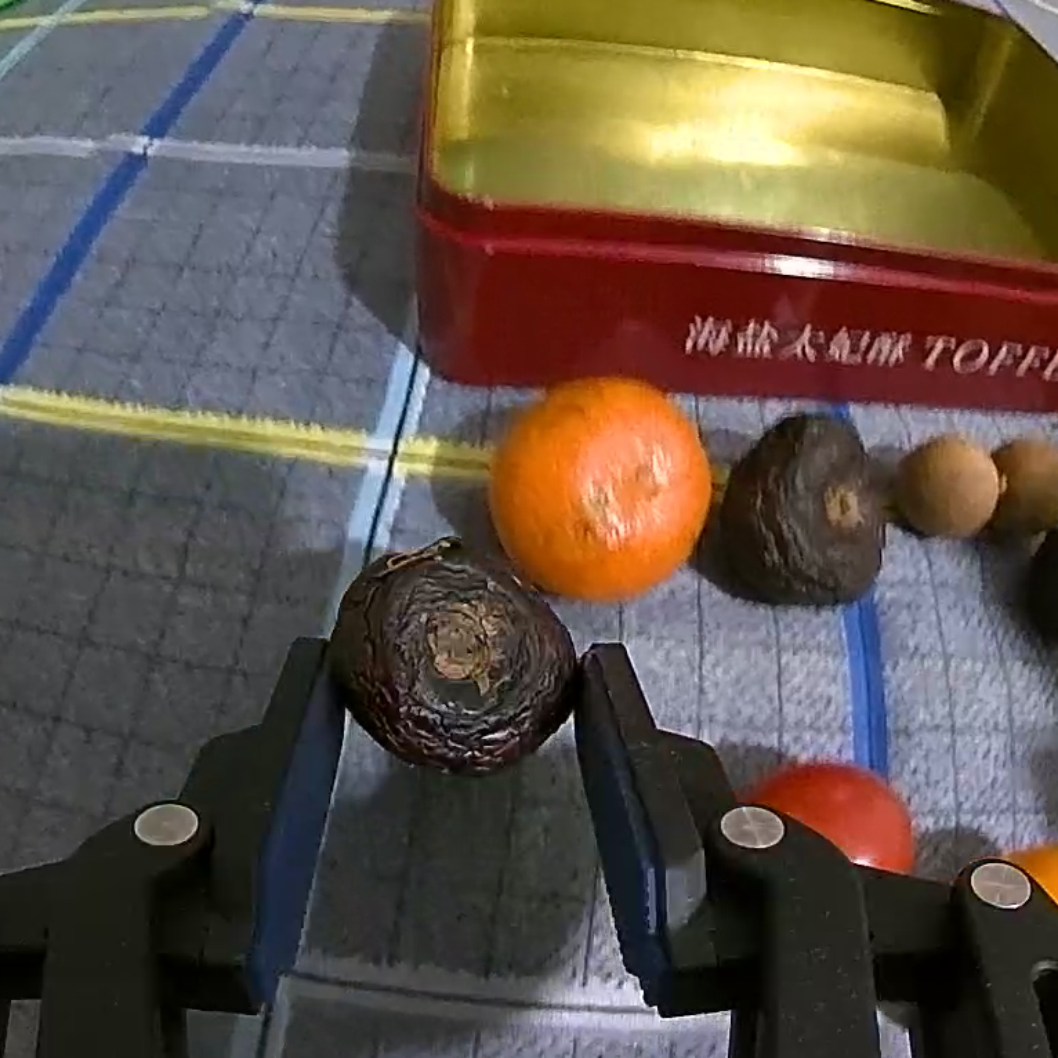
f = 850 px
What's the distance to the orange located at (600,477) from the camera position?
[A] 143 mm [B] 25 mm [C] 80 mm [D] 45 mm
A

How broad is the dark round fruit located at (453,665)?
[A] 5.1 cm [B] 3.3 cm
B

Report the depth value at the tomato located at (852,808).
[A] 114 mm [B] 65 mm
A

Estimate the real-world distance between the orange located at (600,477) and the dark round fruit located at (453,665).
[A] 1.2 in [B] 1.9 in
B

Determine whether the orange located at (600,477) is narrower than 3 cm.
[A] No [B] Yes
A

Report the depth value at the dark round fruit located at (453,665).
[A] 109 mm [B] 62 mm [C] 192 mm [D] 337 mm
A

